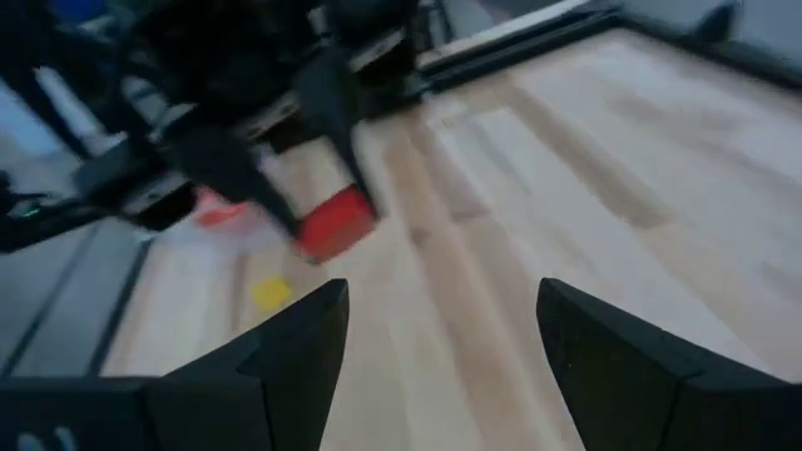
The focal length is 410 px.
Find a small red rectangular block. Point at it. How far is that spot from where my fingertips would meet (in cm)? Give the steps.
Where the fingertips would meet: at (445, 297), depth ≈ 10.9 cm
Small red rectangular block: at (341, 221), depth ≈ 16.9 cm
Forward = object depth - fingertip depth = 16.9 - 10.9 = 6.0 cm
Right of the fingertips ≈ -3.7 cm
Down from the fingertips ≈ -2.2 cm
Straight-line distance = √(forward² + right² + down²) = √(6.0² + (-3.7)² + (-2.2)²) = 7.4 cm
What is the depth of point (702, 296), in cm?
27.9
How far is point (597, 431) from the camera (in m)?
0.08
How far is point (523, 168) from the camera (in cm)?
43.2
